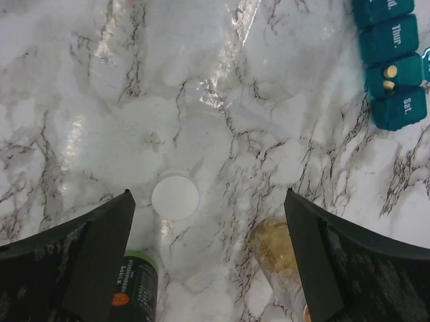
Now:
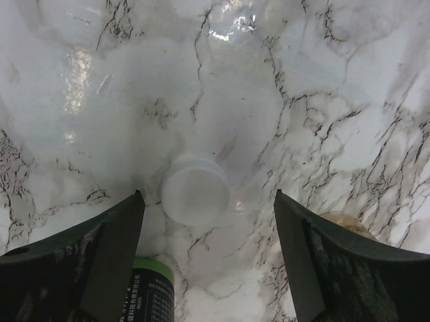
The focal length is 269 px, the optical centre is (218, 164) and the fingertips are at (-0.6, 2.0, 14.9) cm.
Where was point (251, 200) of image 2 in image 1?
[215, 205]
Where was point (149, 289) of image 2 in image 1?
[140, 268]
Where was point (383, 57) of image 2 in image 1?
[293, 109]
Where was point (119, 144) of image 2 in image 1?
[125, 161]
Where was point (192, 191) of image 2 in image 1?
[173, 193]
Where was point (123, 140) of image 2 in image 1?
[128, 159]
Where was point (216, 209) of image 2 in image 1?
[190, 211]
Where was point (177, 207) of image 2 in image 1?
[163, 207]
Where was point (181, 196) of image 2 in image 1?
[166, 199]
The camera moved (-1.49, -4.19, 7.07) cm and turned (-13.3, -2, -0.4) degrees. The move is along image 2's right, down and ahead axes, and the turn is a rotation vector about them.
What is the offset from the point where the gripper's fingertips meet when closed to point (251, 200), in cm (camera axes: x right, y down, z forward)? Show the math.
Same point in image 1: (215, 205)
Lens distortion: small
With the camera's turn undone = (215, 205) rotated by (13.3, 2, 0.4) degrees = (224, 142)
Disparity in y = 142 - 200 = -58 px
Pixels from centre = 142 - 164 = -22 px
Depth = (focal length * move down - pixels from centre * move ahead) / disparity = (269 * (-4.19) - (-22) * 7.07) / (-58) = (-1127.11 - (-155.54)) / (-58) = -971.57 / (-58) = 16.8 cm
Right of the camera = (x - centre x) * depth / focal length = (251 - 218) * 16.8 / 269 = 2.1 cm
Down from the camera = (y - centre y) * depth / focal length = (200 - 164) * 16.8 / 269 = 2.2 cm
From the fingertips = (right, down, depth) - fingertips = (2.1, 2.2, 16.8) - (-0.6, 2.0, 14.9) = (2.7, 0.2, 1.9) cm
If I closed now, would that point be between the fingertips? maybe
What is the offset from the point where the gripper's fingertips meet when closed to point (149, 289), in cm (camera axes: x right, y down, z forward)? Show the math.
Same point in image 1: (140, 268)
Lens distortion: small
With the camera's turn undone = (140, 268) rotated by (13.3, 2, 0.4) degrees = (154, 200)
Disparity in y = 200 - 289 = -89 px
Pixels from centre = 200 - 164 = 36 px
Depth = (focal length * move down - pixels from centre * move ahead) / disparity = (269 * (-4.19) - 36 * 7.07) / (-89) = (-1127.11 - 254.52) / (-89) = -1381.63 / (-89) = 15.5 cm
Right of the camera = (x - centre x) * depth / focal length = (149 - 218) * 15.5 / 269 = -4.0 cm
Down from the camera = (y - centre y) * depth / focal length = (289 - 164) * 15.5 / 269 = 7.2 cm
From the fingertips = (right, down, depth) - fingertips = (-4.0, 7.2, 15.5) - (-0.6, 2.0, 14.9) = (-3.4, 5.2, 0.6) cm
If I closed now, would that point be between the fingertips? no
